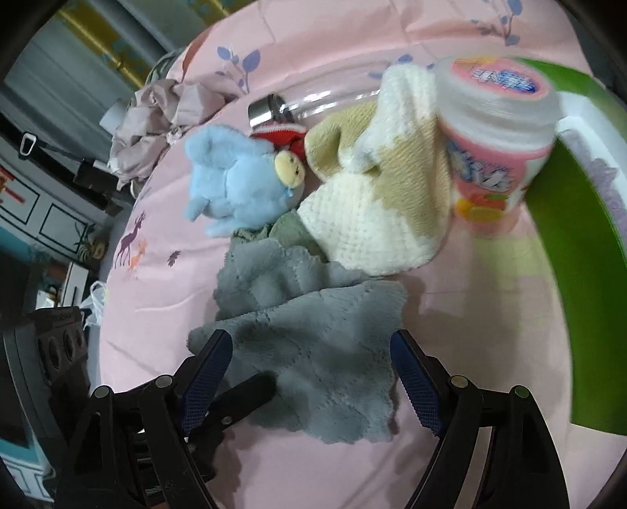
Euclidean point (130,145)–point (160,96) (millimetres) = 139
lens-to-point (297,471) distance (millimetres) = 121
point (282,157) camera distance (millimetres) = 168
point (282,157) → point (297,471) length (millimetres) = 227
